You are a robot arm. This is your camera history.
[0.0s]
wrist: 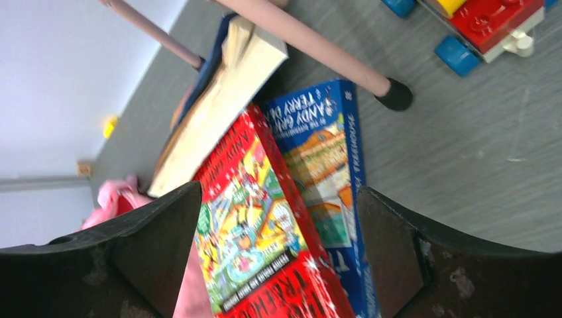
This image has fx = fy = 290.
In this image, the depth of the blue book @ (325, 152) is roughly 236 mm.
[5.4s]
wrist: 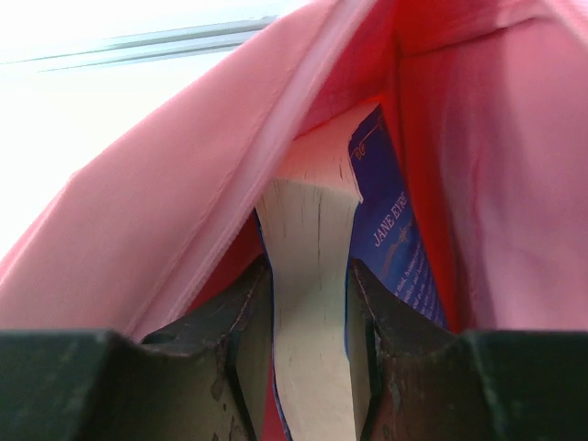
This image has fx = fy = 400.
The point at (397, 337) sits 74 mm from the camera.
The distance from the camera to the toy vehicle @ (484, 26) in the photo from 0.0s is 144 mm.
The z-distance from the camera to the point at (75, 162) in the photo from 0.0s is 742 mm.
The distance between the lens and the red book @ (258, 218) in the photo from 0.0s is 229 mm.
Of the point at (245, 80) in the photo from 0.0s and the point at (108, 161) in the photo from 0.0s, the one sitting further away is the point at (108, 161) in the photo from 0.0s.
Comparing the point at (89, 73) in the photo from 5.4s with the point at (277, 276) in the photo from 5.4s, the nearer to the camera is the point at (277, 276) in the photo from 5.4s.
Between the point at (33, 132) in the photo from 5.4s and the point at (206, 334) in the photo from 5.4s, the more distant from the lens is the point at (33, 132) in the photo from 5.4s.
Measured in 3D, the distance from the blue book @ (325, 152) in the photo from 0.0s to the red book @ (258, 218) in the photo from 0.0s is 76 mm.
